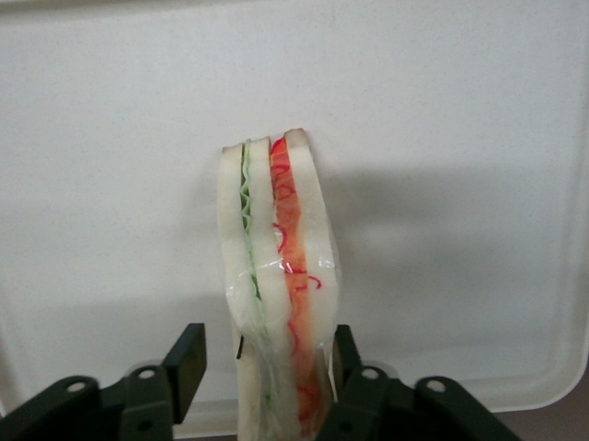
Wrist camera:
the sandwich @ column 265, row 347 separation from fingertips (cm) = 2.7
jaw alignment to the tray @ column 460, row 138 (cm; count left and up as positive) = [-10.2, 9.4]
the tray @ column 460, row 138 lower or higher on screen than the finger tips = higher
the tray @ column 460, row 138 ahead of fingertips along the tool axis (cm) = 4.7
